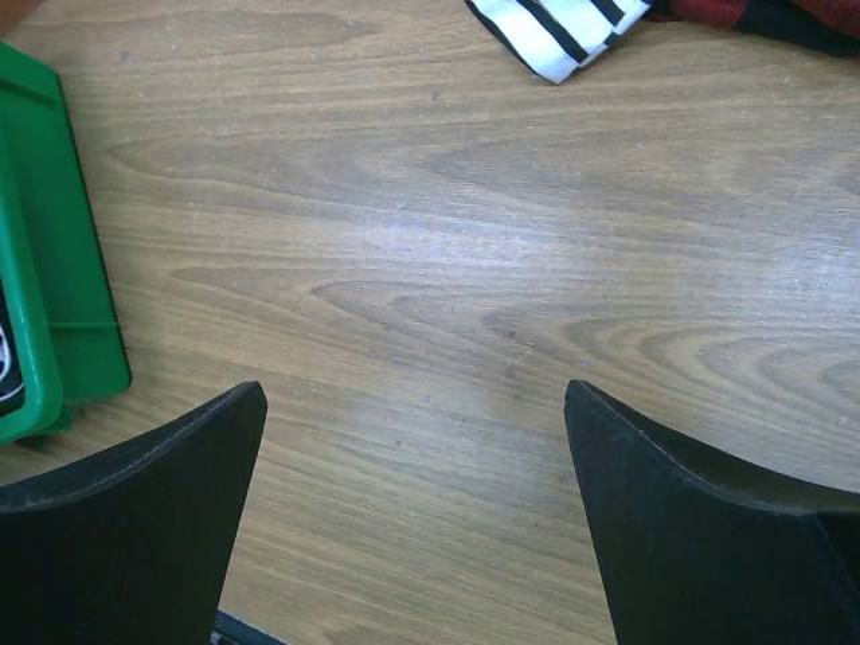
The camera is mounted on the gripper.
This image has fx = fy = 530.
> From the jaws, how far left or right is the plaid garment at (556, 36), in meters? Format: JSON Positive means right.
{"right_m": 0.056}
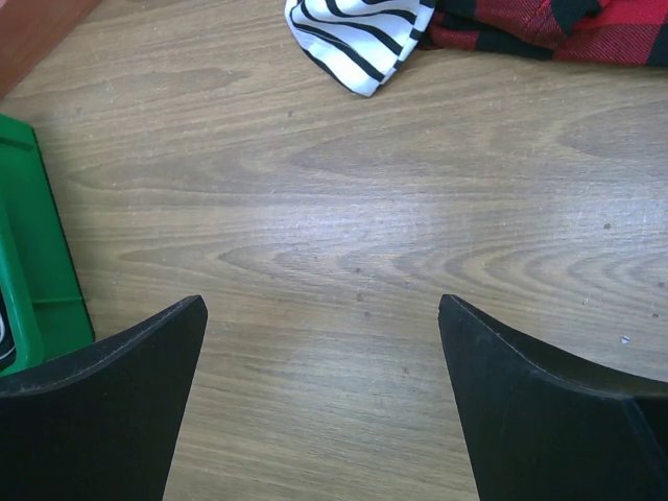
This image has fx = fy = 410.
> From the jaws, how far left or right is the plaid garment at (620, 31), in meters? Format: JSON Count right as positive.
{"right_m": 0.139}
